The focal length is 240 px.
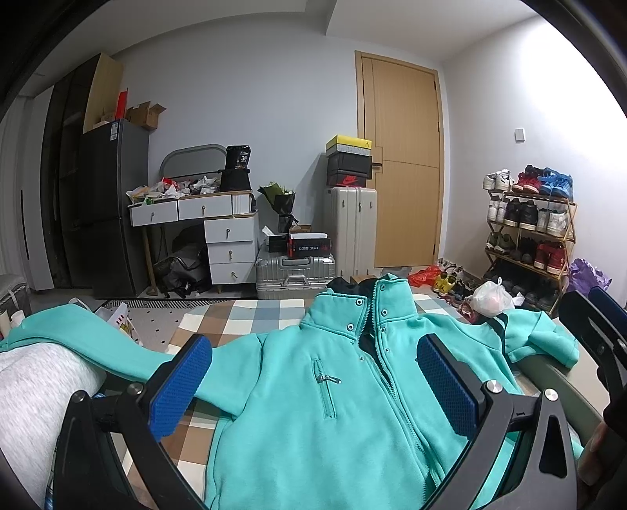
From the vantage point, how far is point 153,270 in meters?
1.505

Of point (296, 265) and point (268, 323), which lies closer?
point (268, 323)

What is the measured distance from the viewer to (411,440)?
221 mm

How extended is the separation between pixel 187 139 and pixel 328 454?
6.805ft

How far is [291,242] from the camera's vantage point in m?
1.299

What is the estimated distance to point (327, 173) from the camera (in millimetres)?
1760

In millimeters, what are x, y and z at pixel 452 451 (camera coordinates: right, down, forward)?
(174, 227, 191)

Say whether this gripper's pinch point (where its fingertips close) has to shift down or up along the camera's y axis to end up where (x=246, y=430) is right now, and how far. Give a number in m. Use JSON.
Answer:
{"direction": "down", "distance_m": 0.156}

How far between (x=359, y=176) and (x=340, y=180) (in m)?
0.136

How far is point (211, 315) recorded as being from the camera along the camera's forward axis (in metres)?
0.512

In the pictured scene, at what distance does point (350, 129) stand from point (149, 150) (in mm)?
1696

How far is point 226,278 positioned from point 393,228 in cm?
145.8

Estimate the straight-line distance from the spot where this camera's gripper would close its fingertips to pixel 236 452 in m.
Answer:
0.196

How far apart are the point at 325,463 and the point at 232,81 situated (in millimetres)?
2207

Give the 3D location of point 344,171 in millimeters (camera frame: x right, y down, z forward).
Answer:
(217, -625, 1487)

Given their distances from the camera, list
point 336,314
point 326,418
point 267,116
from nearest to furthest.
point 326,418 → point 336,314 → point 267,116

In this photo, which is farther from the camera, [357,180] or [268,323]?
[357,180]

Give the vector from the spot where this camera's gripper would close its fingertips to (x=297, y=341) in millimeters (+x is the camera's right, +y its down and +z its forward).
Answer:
(-25, 100, 290)

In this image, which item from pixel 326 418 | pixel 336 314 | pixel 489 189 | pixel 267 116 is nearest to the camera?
pixel 326 418

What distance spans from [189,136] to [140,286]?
4.052 ft

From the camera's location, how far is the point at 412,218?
2.046 m

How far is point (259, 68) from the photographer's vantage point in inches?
56.25

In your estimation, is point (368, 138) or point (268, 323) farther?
point (368, 138)

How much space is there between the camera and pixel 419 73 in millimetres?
1548

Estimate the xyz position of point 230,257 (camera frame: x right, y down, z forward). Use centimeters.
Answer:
(-51.8, -6.1, 148.6)

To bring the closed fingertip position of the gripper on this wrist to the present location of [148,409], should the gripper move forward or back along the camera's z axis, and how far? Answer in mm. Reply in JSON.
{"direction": "back", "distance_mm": 76}

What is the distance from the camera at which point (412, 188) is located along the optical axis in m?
1.949
